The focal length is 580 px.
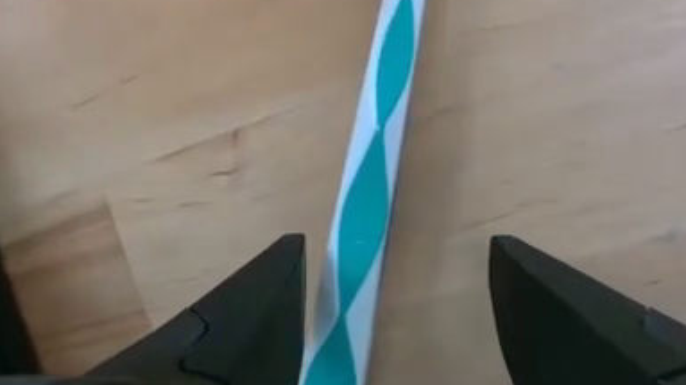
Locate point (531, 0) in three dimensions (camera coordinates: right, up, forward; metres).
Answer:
(0.033, 0.034, 0.100)

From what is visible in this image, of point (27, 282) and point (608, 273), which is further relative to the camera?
point (27, 282)

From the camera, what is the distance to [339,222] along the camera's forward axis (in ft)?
0.36

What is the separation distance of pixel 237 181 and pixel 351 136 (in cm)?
2.8

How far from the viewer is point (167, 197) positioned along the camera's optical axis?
12.6 centimetres

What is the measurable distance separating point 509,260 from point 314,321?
0.04m

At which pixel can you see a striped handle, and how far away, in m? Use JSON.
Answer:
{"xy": [366, 188], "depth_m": 0.107}

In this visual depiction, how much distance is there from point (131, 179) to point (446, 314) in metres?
0.07

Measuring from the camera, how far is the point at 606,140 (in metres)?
0.10

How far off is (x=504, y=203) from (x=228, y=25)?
0.211 feet

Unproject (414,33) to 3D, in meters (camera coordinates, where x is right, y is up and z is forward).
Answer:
(0.013, 0.029, 0.103)

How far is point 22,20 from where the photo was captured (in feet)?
0.42

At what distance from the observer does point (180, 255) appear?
0.419 ft

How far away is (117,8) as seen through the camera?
12.1cm

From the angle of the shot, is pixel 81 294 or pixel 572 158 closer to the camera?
pixel 572 158

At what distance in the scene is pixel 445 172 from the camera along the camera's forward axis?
4.31 inches

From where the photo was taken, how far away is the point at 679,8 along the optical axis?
0.09 metres

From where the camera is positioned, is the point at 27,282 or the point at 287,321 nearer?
the point at 287,321
